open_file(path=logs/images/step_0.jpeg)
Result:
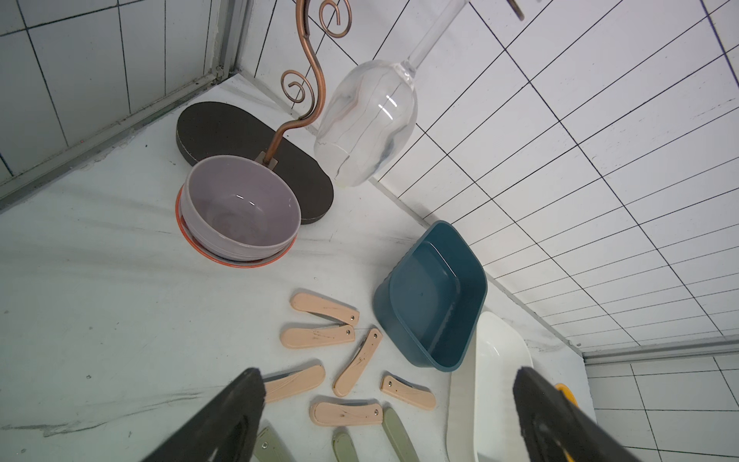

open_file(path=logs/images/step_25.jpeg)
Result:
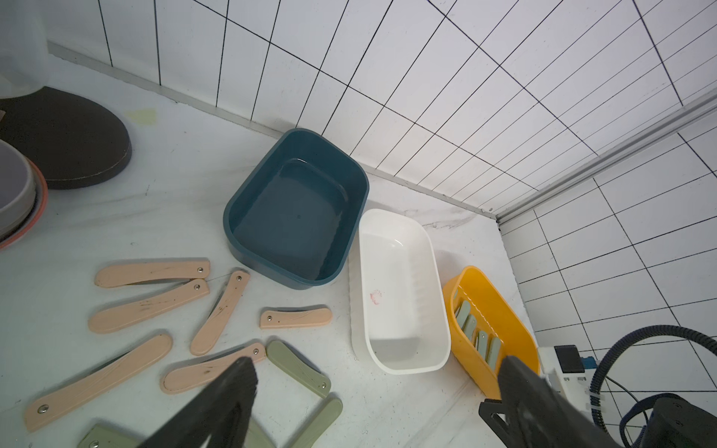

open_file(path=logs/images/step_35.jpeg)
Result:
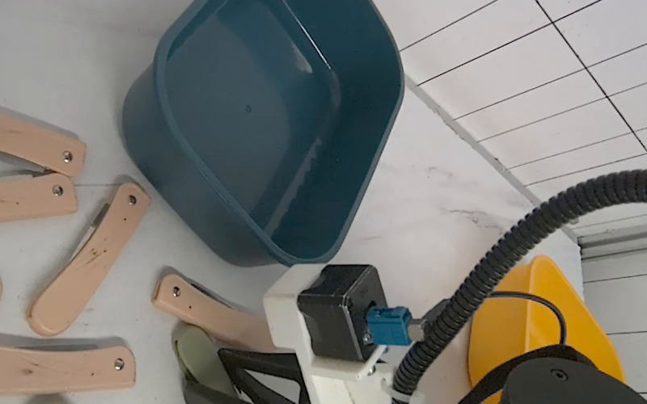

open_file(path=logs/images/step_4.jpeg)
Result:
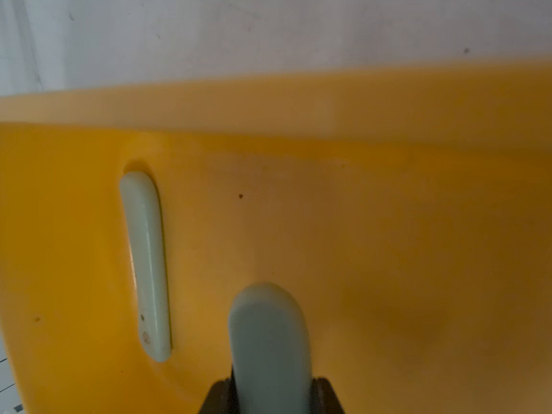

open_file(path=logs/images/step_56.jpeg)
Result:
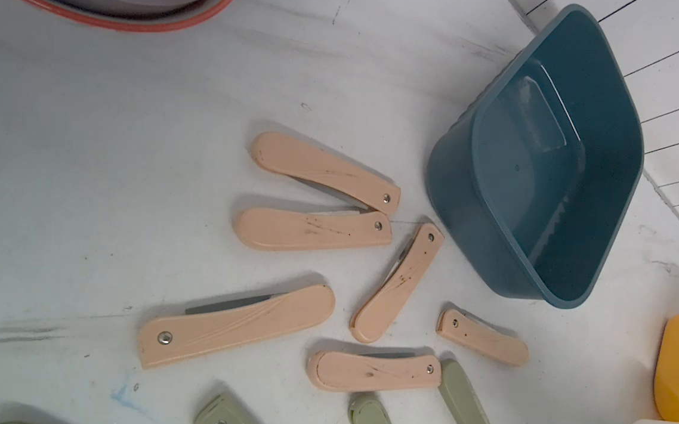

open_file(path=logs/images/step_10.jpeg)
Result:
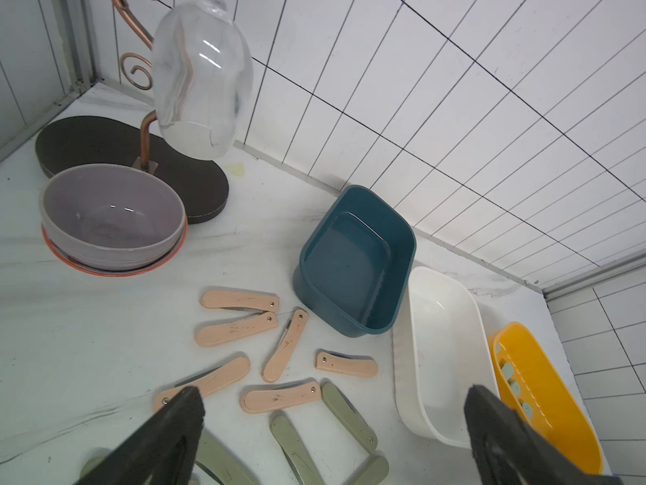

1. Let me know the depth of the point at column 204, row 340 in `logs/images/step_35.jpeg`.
Looks like 32.9 cm.
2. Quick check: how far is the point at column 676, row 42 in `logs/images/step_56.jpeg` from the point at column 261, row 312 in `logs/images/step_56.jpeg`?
Around 47.9 cm.
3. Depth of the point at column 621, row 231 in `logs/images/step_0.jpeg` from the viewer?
Close to 50.5 cm.
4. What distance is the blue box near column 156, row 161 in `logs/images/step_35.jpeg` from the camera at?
The blue box near column 156, row 161 in `logs/images/step_35.jpeg` sits about 30.3 cm away.
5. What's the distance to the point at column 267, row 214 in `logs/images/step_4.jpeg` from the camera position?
Estimated at 11.5 cm.
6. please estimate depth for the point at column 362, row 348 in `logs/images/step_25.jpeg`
About 34.1 cm from the camera.
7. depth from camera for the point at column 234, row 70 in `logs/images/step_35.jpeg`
The depth is 40.8 cm.
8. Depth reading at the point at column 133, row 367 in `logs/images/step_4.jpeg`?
17.4 cm.
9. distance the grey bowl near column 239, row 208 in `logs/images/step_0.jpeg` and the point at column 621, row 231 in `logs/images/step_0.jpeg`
It comes to 66.4 cm.
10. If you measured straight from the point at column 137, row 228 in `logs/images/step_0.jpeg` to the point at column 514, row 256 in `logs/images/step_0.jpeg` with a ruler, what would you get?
Looks like 66.8 cm.
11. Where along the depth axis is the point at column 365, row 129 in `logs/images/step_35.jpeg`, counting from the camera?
About 44.5 cm.
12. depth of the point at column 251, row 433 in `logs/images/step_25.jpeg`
The camera is 27.0 cm from the point at column 251, row 433 in `logs/images/step_25.jpeg`.
